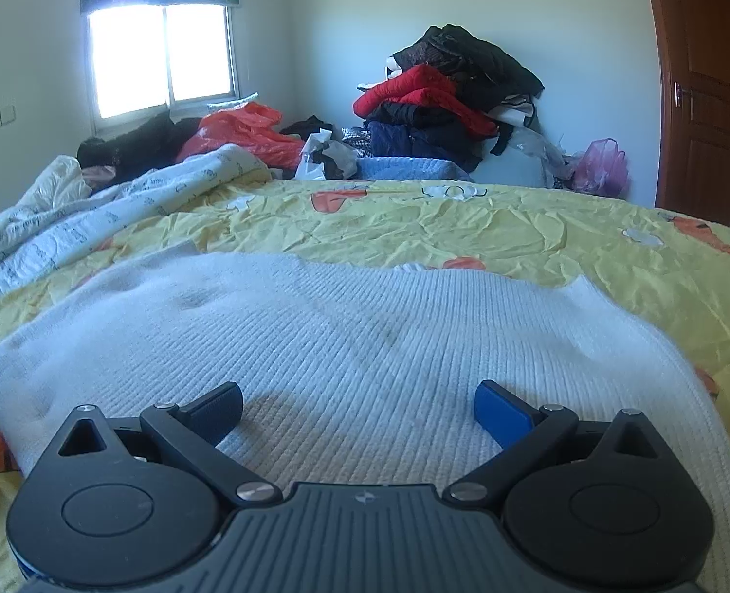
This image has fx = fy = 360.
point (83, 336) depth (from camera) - 20.3 cm
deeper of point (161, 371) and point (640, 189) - Point (640, 189)
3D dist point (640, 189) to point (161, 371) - 230.6 cm
